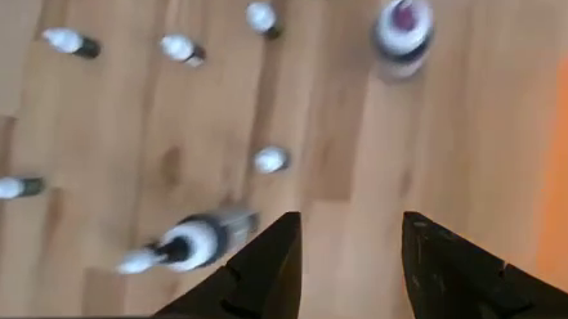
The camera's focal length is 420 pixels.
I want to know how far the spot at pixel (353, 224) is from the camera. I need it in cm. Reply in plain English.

The depth of the spot at pixel (353, 224) is 32.3 cm.

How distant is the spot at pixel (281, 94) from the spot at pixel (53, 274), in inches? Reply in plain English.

Measured in 3D, the distance from the spot at pixel (53, 274) to the spot at pixel (281, 94) is 10.2 in.

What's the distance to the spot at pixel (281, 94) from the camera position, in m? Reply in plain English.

From the viewpoint of this photo, the spot at pixel (281, 94) is 0.335 m away.

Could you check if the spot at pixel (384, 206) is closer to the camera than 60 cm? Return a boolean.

true

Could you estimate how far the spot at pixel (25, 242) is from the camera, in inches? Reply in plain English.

In this image, the depth of the spot at pixel (25, 242) is roughly 15.4 in.

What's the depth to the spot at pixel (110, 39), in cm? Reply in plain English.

The spot at pixel (110, 39) sits 36.9 cm from the camera.

